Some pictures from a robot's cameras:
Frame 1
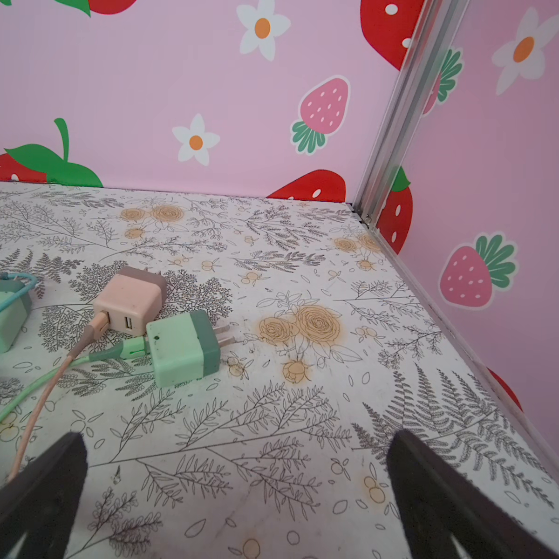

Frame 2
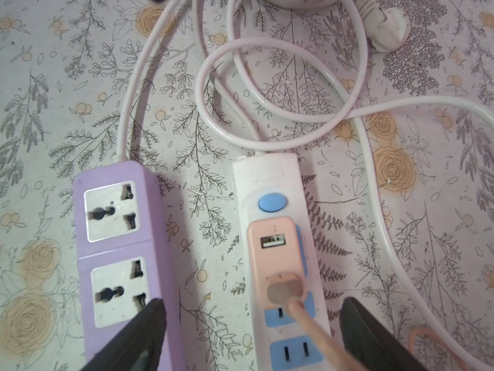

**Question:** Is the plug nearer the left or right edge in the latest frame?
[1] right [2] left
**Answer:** [1]

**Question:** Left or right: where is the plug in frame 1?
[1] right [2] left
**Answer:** [2]

